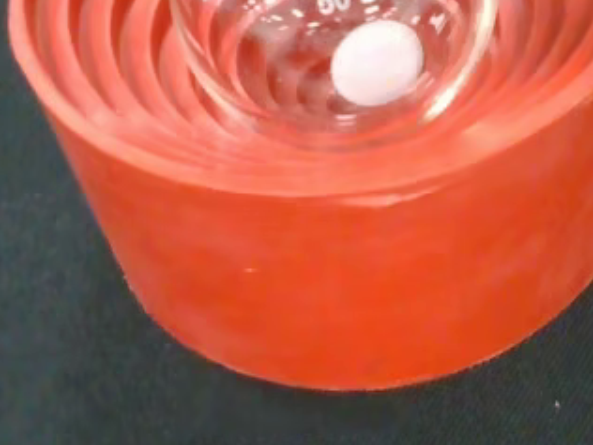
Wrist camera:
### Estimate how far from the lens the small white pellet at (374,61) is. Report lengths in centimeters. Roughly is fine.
Its depth is about 16cm.

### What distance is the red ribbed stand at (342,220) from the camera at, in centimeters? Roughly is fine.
Close to 14cm.

